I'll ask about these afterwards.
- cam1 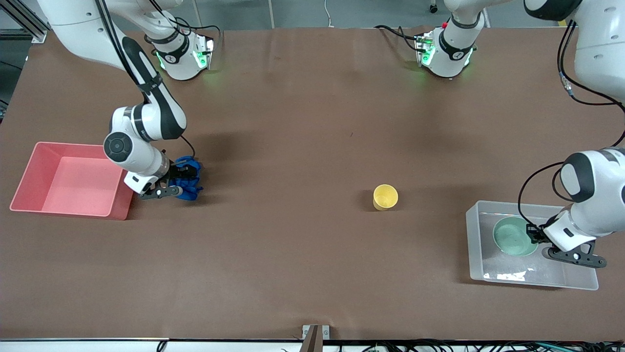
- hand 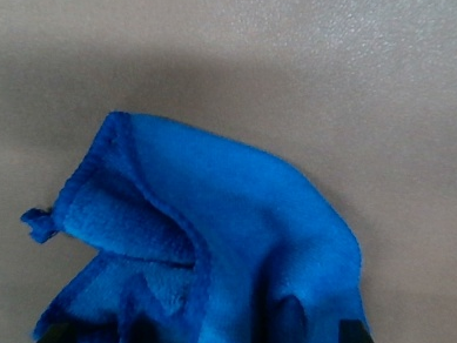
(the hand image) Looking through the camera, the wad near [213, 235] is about one hundred forty-four millimetres away.
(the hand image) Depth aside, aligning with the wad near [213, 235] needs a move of three millimetres to the right and forty millimetres up.
